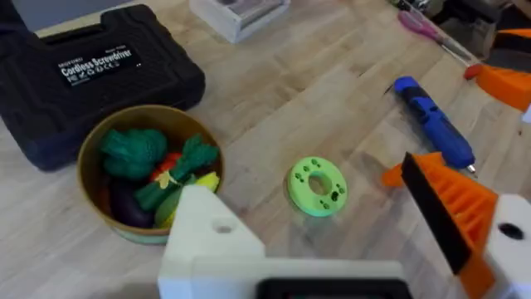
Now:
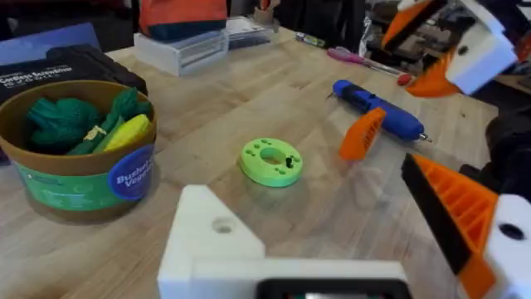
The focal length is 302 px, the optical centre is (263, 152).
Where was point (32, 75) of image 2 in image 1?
[93, 63]
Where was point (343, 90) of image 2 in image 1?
[404, 90]
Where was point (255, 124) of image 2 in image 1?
[306, 128]
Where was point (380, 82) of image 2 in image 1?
[445, 72]
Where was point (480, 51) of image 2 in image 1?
out of view
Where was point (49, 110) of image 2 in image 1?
[122, 147]
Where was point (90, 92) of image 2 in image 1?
[157, 116]
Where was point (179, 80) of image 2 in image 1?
[234, 49]
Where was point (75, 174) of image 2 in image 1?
[153, 235]
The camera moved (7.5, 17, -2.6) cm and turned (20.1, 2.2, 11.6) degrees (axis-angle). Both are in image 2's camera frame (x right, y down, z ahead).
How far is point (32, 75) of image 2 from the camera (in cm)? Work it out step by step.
In image 1: (93, 63)
Lens distortion: small
With the camera's turn undone = (93, 63) rotated by (-20.1, -2.2, -11.6) degrees = (77, 207)
Parallax in y = 207 - 75 = 132 px
Pixels from centre = 207 - 152 = 55 px
Depth = (focal length * move down - pixels from centre * move ahead) / parallax = (302 * 17 - 55 * (-2.6)) / 132 = (5134 - (-143)) / 132 = 5277 / 132 = 40.0 cm
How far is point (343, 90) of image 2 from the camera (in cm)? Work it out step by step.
In image 1: (404, 90)
Lens distortion: small
With the camera's turn undone = (404, 90) rotated by (-20.1, -2.2, -11.6) degrees = (383, 172)
Parallax in y = 172 - 90 = 82 px
Pixels from centre = 172 - 152 = 20 px
Depth = (focal length * move down - pixels from centre * move ahead) / parallax = (302 * 17 - 20 * (-2.6)) / 82 = (5134 - (-52)) / 82 = 5186 / 82 = 63.2 cm
